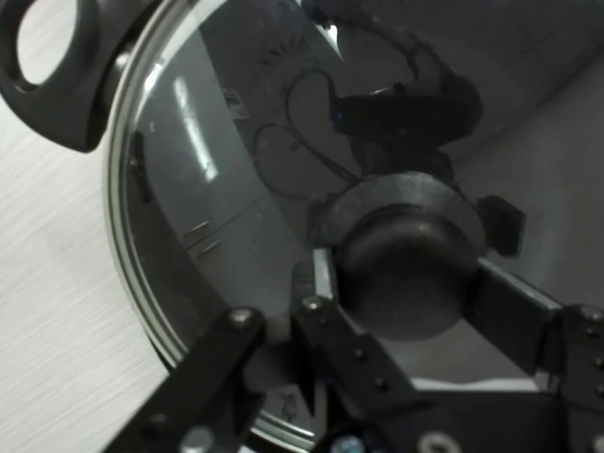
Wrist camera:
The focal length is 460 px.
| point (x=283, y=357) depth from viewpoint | 118 mm |
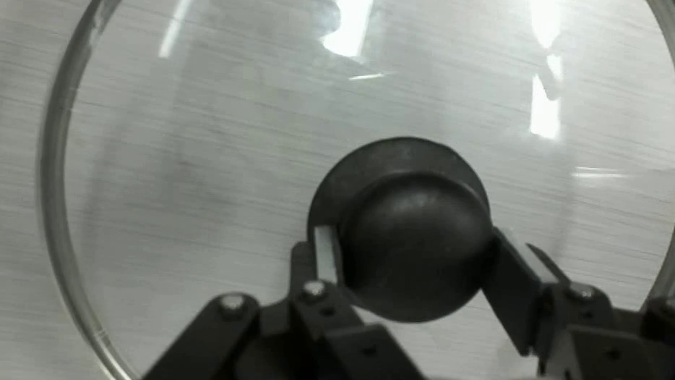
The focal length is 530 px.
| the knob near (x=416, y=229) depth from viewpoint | 141 mm |
